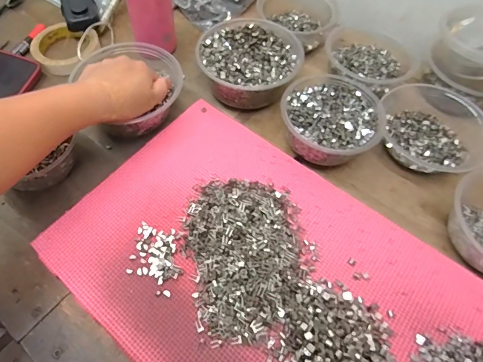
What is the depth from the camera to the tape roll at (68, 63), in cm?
56.5
